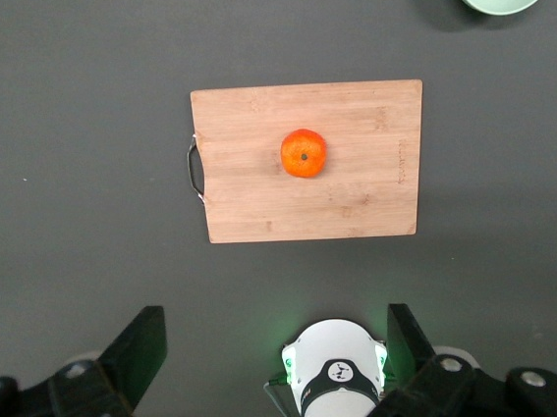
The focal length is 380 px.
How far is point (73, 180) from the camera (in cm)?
58.9
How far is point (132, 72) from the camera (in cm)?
54.3
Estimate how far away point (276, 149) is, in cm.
56.4
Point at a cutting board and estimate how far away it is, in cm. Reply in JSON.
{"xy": [364, 191], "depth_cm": 58.3}
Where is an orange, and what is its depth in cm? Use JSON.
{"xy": [304, 147], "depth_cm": 50.8}
